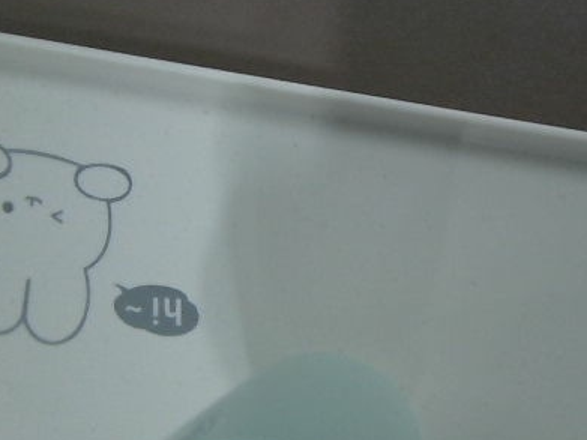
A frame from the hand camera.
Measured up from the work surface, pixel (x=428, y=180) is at zero millimetres.
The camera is two hundred seventeen millimetres above the work surface.
